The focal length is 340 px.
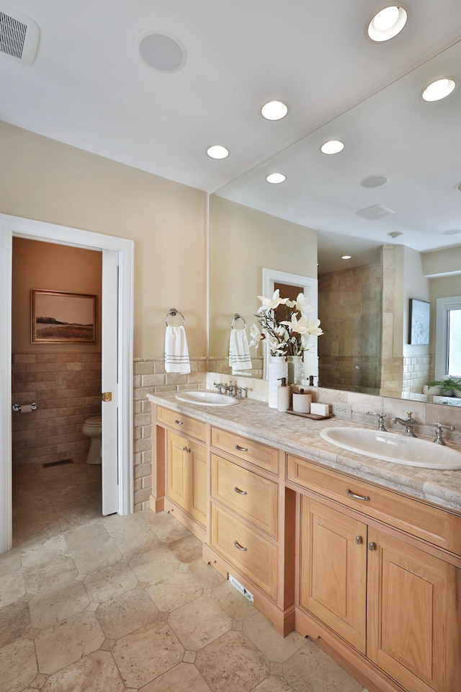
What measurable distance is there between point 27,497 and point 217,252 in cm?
263

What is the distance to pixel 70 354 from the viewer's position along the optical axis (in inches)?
153

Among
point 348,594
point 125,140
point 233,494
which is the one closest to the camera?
point 348,594

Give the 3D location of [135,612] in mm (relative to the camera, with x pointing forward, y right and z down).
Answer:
(1664, -469, 1317)

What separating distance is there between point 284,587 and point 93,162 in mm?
2878

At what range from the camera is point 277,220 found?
2436mm

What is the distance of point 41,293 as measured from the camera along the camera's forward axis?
3672mm

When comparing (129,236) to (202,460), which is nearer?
(202,460)

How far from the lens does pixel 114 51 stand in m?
1.60

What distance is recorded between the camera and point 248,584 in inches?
68.1

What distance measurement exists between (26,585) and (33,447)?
6.75 ft

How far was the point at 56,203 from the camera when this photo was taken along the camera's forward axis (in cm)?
229

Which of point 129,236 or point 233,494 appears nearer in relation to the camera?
point 233,494

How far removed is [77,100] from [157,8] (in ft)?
2.57

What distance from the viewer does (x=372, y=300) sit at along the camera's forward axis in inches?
72.6

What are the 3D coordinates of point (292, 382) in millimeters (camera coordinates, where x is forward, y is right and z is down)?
(2244, 411, 243)

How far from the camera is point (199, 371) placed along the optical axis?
9.91 feet

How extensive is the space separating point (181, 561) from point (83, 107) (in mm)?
2776

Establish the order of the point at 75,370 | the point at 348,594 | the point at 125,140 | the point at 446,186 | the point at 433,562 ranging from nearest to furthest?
the point at 433,562
the point at 348,594
the point at 446,186
the point at 125,140
the point at 75,370

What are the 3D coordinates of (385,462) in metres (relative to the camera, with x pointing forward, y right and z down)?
(1.19, 0.55, 0.41)

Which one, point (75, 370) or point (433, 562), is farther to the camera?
point (75, 370)

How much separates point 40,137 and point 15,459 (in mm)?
3048

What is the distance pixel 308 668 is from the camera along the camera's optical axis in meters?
1.37
